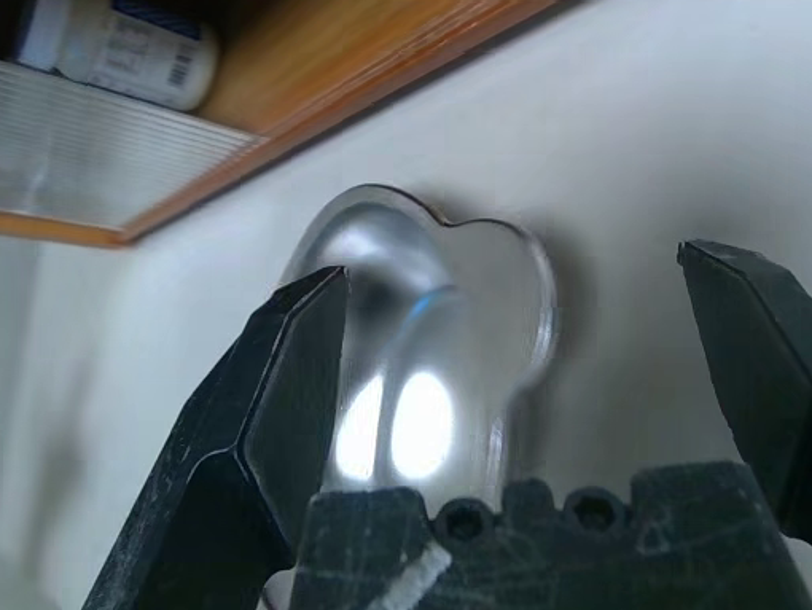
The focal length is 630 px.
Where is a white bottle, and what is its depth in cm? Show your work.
Position in the image: (88, 31)
Edges: (29, 12), (214, 71)
Span in the image = √((214 − 29)² + (71 − 12)²) = 194 px
Real span ≈ 7.8 cm
Distance = focal length × real span ÷ span in the image = 630 × 7.8 ÷ 194 = 25.3 cm
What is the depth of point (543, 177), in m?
0.183
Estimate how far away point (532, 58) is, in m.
0.196
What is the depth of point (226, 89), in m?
0.299
